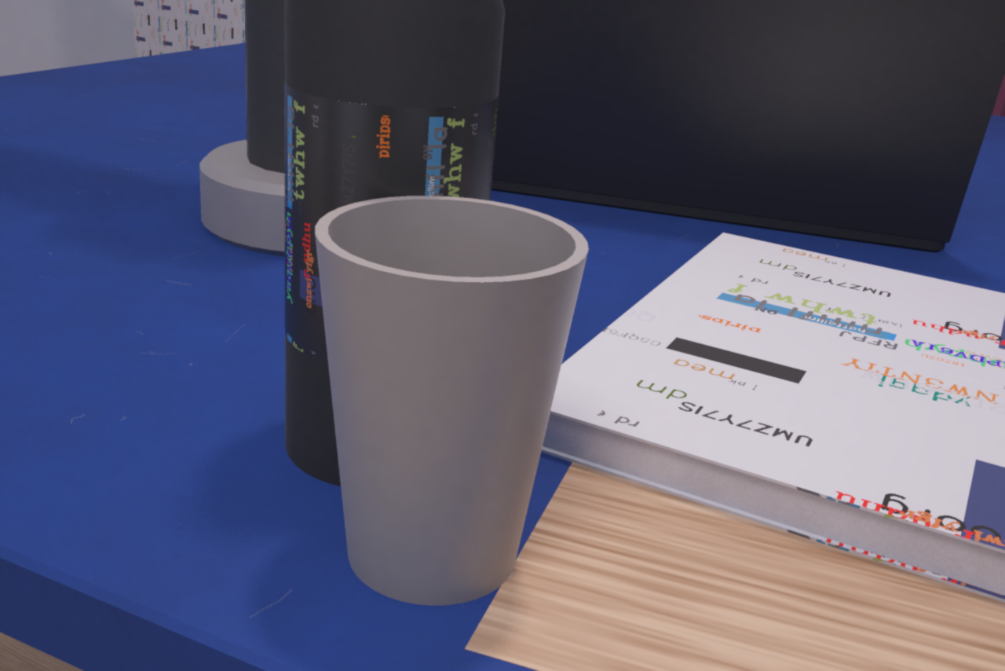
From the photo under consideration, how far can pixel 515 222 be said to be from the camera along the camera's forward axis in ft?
0.898

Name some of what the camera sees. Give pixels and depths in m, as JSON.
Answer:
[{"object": "laptop", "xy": [753, 110], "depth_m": 0.565}]

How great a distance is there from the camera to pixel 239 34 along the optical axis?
1894 mm

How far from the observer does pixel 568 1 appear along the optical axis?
55.5 cm

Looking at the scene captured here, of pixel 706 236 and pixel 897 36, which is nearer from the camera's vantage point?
pixel 897 36

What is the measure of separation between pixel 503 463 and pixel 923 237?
0.419 metres

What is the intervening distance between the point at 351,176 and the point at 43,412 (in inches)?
5.67

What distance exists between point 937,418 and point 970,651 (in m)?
0.106

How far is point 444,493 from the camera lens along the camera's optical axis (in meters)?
0.247

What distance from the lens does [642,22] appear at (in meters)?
0.552

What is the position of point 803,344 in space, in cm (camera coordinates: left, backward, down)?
(-11.7, -40.4, 0.4)

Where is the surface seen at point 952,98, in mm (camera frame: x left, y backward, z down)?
(-232, -537, -122)

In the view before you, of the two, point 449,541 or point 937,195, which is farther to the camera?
point 937,195

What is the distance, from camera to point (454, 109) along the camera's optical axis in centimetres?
27.3

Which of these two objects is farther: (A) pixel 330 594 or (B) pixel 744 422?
(B) pixel 744 422

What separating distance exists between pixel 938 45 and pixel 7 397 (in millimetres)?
455

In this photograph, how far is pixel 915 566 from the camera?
296mm

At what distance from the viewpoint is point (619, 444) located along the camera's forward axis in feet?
1.080
